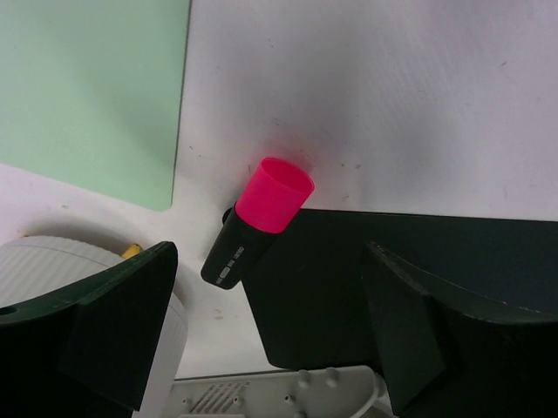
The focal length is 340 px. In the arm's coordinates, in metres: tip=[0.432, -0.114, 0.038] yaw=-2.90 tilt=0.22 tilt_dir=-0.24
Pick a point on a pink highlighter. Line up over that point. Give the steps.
Pink highlighter: pixel (257, 222)
Going straight down, the gripper lands at: (275, 225)
Gap right in the image ≈ -0.008 m
Gap up in the image ≈ 0.001 m
Image right, in the arm's axes = (cos(yaw), sin(yaw)) = (cos(-2.90), sin(-2.90)) = (-0.971, -0.239)
Image up, in the arm's axes = (-sin(yaw), cos(yaw)) = (0.239, -0.971)
Move = gap right × image right + gap up × image up = -0.008 × (-0.971, -0.239) + 0.001 × (0.239, -0.971) = (0.008, 0.001) m
Target = tip + move = (0.432, -0.114) + (0.008, 0.001) = (0.440, -0.113) m
Length of the move = √(0.008² + 0.001²) = 0.008 m
Already lined up (within 0.02 m)? 0.008 < 0.02, so yes
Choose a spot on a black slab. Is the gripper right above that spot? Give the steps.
Black slab: pixel (418, 244)
Going straight down, the gripper lands at: (275, 225)
Gap right in the image ≈ 0.072 m
Gap up in the image ≈ -0.021 m
Image right, in the arm's axes = (cos(yaw), sin(yaw)) = (cos(-2.90), sin(-2.90)) = (-0.971, -0.239)
Image up, in the arm's axes = (-sin(yaw), cos(yaw)) = (0.239, -0.971)
Move = gap right × image right + gap up × image up = 0.072 × (-0.971, -0.239) + (-0.021) × (0.239, -0.971) = (-0.075, 0.003) m
Target = tip + move = (0.432, -0.114) + (-0.075, 0.003) = (0.357, -0.111) m
Length of the move = √((-0.075)² + 0.003²) = 0.075 m
Lined up (within 0.02 m)? 0.075 ≥ 0.02, so no
